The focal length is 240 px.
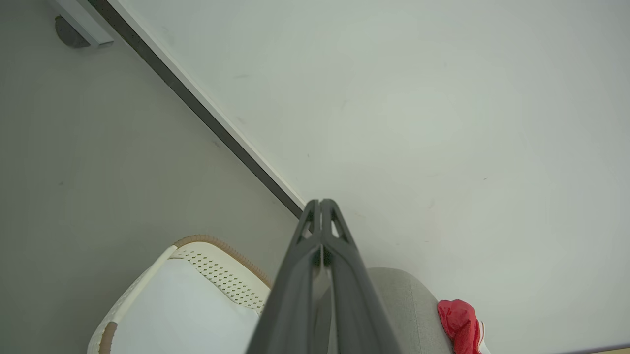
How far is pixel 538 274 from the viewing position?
2.949 ft

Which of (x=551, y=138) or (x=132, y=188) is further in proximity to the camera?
(x=551, y=138)

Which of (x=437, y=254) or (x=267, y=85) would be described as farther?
(x=437, y=254)

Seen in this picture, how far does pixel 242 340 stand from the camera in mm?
464

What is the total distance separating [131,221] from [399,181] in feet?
2.25

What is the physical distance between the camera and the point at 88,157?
0.44 metres

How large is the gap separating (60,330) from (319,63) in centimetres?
68.2

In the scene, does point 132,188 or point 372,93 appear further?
point 372,93

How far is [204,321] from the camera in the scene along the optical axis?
430 millimetres

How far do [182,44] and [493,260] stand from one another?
4.044 ft

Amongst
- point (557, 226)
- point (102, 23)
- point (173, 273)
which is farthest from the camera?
point (557, 226)

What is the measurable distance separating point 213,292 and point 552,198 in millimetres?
960

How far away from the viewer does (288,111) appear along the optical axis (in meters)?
0.66

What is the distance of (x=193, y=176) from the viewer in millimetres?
612

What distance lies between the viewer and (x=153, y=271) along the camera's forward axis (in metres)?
0.30

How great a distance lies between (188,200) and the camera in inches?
22.65

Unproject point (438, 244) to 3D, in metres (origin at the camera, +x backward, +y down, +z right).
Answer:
(-0.882, 0.211, 0.456)

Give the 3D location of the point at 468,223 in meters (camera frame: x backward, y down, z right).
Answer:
(-0.801, 0.120, 0.519)

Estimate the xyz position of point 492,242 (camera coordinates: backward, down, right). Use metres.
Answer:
(-0.836, 0.195, 0.630)

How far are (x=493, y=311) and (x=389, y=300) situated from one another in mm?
873

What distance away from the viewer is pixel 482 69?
0.53 metres

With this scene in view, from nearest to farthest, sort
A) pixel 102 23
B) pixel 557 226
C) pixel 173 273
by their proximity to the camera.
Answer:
pixel 173 273 < pixel 102 23 < pixel 557 226

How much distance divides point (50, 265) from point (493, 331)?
1703mm
